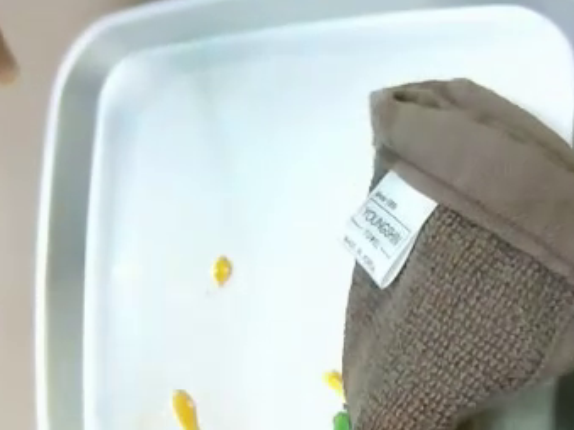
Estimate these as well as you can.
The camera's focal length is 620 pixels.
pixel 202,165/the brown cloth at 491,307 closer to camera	The brown cloth at 491,307
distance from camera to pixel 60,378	35 centimetres
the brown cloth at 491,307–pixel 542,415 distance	13 centimetres
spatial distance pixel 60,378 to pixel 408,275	29 centimetres
